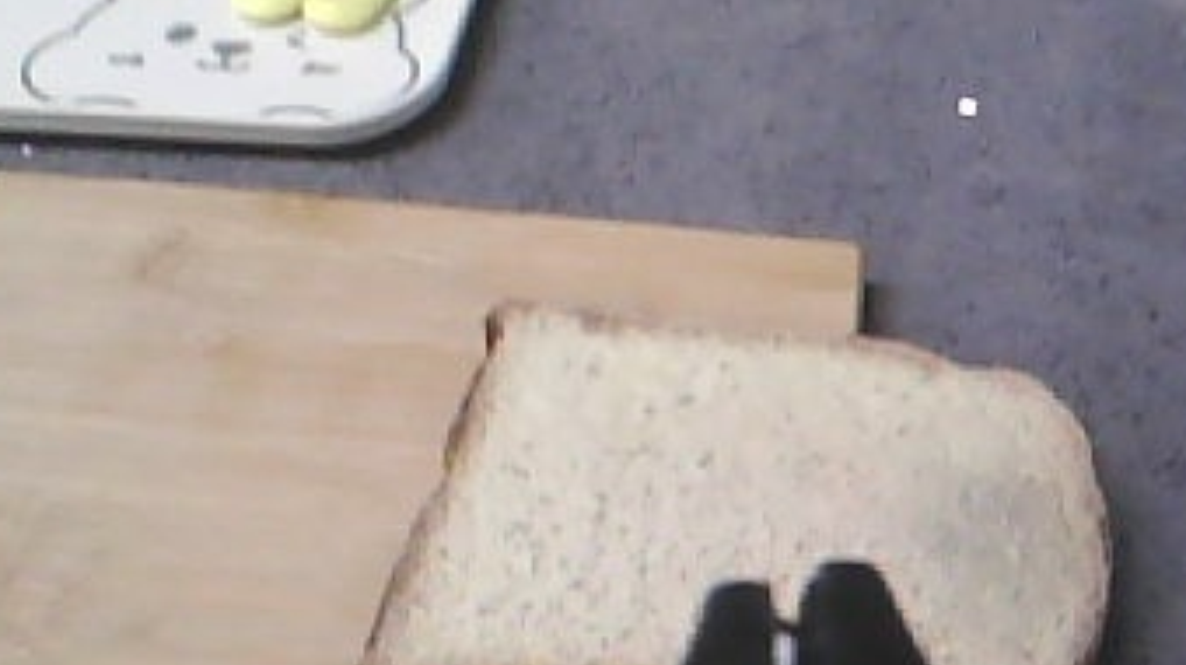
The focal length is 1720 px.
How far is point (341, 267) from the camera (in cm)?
42.7
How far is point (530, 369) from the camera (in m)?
0.377
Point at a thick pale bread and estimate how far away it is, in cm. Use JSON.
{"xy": [638, 467], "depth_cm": 35.7}
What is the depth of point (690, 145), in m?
0.501
